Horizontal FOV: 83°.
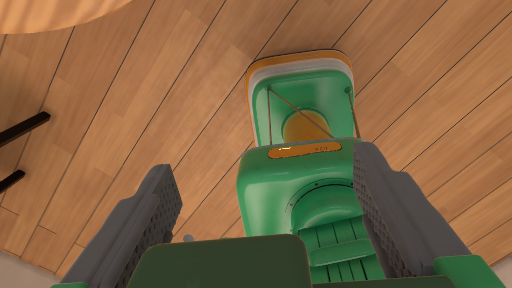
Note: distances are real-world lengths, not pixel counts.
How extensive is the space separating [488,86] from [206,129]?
1332 mm

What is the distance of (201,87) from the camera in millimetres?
1391

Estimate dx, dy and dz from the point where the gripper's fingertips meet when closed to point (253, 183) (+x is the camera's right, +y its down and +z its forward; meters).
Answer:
(-0.008, 0.062, 0.429)

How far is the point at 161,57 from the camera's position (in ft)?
4.38

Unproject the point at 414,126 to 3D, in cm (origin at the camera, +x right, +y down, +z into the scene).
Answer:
(77.6, -8.6, 143.1)

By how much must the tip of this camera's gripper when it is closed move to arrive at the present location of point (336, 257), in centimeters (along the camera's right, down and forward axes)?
(12.2, 16.0, 29.8)

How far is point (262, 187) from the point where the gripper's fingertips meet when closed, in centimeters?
43.4

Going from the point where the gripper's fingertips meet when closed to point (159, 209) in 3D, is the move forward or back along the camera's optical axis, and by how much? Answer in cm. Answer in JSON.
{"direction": "back", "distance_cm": 2.1}

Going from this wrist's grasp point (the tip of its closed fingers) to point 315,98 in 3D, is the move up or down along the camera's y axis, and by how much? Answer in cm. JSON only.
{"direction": "up", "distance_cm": 18.5}

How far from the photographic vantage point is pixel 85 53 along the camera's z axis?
1344mm

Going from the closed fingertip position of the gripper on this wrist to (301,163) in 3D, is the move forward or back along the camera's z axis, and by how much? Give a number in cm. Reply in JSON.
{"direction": "forward", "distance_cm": 42.8}

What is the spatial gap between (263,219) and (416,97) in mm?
1112

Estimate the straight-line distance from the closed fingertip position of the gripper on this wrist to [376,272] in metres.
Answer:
0.35

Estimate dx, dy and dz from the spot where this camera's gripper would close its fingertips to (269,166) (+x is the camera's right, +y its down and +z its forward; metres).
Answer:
(0.024, 0.029, 0.437)

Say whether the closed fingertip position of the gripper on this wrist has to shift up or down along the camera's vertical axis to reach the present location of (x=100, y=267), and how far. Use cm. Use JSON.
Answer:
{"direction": "down", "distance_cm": 2.4}

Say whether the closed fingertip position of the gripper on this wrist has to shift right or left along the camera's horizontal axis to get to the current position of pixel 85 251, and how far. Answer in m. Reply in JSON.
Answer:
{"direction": "left", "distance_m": 0.064}

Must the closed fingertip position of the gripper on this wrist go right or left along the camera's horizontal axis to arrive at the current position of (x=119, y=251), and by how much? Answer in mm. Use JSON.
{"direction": "left", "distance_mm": 51}

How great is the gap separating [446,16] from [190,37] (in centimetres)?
108.2

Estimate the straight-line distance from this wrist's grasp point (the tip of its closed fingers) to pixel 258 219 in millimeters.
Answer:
487

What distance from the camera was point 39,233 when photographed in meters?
1.87
